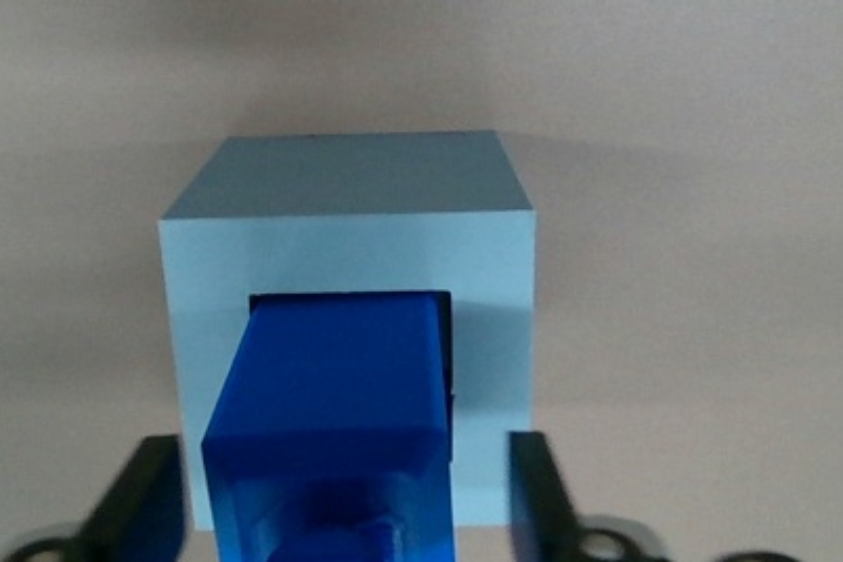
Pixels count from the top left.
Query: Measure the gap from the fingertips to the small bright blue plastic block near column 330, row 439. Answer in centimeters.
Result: 1.2 centimeters.
